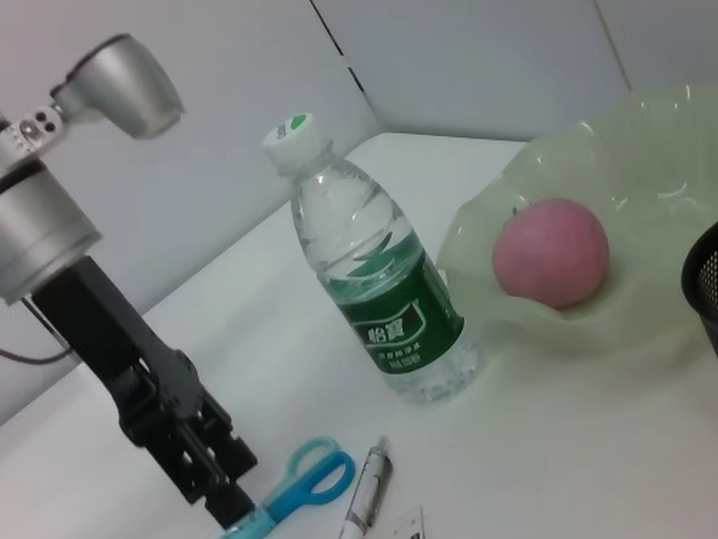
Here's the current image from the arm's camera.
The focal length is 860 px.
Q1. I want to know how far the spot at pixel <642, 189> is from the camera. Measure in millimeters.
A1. 553 millimeters.

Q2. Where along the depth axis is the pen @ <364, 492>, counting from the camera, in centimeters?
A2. 45.7 centimeters.

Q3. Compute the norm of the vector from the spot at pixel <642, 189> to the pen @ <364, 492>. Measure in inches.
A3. 10.3 inches.

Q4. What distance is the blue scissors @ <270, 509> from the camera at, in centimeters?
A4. 49.2 centimeters.

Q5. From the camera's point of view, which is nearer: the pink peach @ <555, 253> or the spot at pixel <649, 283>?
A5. The spot at pixel <649, 283>.

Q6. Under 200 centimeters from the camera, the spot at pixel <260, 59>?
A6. Yep.

